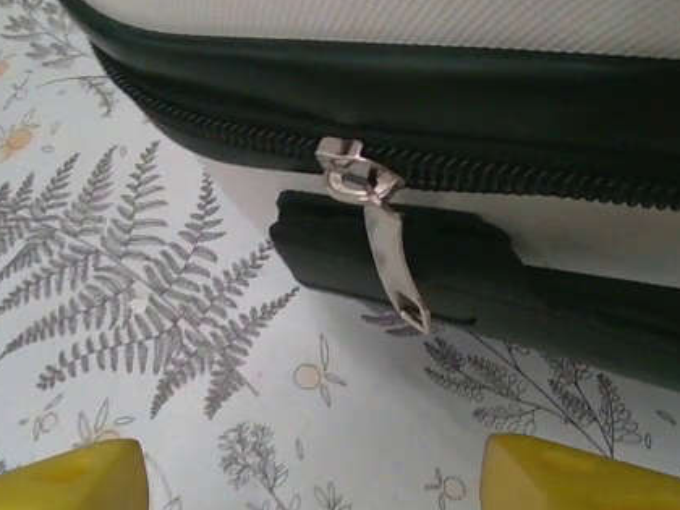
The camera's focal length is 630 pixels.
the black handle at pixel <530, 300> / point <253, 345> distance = 0.11m
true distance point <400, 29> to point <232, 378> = 0.14m
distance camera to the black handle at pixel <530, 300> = 0.11m
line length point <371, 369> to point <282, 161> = 0.10m
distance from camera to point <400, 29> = 0.08m
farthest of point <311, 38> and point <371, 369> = Point <371, 369>
